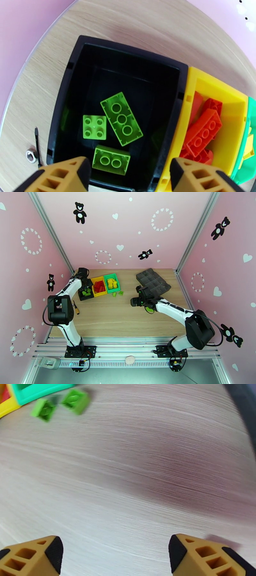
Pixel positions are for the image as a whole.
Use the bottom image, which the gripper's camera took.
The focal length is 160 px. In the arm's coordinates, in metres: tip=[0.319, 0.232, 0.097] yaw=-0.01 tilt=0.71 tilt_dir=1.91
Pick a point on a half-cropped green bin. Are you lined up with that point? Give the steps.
Half-cropped green bin: at (49, 386)
Going straight down, the gripper lands at: (136, 522)
Error right in the image ≈ -0.119 m
Error up in the image ≈ 0.196 m
Image right, in the arm's axes = (cos(yaw), sin(yaw)) = (cos(-0.01), sin(-0.01)) = (1.000, -0.010)
Image up, in the arm's axes = (-sin(yaw), cos(yaw)) = (0.010, 1.000)
Move = error right × image right + error up × image up = -0.119 × (1.000, -0.010) + 0.196 × (0.010, 1.000) = (-0.117, 0.197) m
Target = tip + move = (0.319, 0.232) + (-0.117, 0.197) = (0.202, 0.429) m
Length of the move = √((-0.117)² + 0.197²) = 0.229 m
Lined up (within 0.02 m)? 0.229 ≥ 0.02, so no
